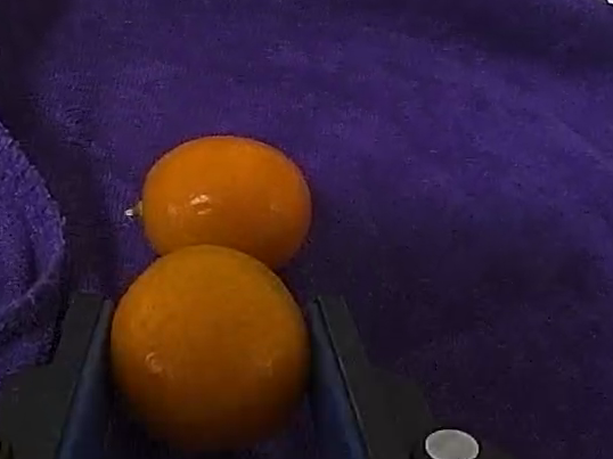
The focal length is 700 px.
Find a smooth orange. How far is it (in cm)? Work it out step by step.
Location: (210, 341)
Edge pixels: (111, 349), (308, 349)
Apparent size = 308 − 111 = 197 px
Actual size ≈ 3.0 cm
Distance from the camera = focal length × actual size ÷ apparent size = 700 × 3.0 ÷ 197 = 10.7 cm
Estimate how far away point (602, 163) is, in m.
0.21
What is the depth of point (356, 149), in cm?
19.0
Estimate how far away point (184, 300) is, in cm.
10.2
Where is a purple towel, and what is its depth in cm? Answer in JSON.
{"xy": [539, 171], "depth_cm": 20.0}
